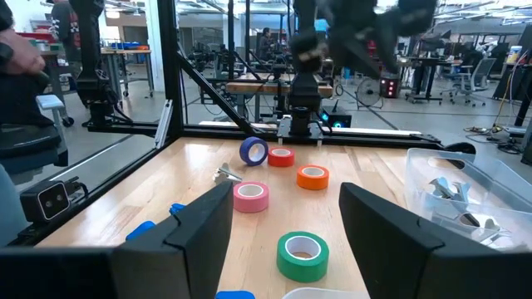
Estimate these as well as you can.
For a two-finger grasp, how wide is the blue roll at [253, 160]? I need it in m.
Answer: 0.062 metres
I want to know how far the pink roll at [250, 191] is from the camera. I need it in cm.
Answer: 45.9 centimetres
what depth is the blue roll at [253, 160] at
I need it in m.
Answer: 0.595 metres
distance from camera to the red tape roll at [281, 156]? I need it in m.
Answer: 0.595 metres
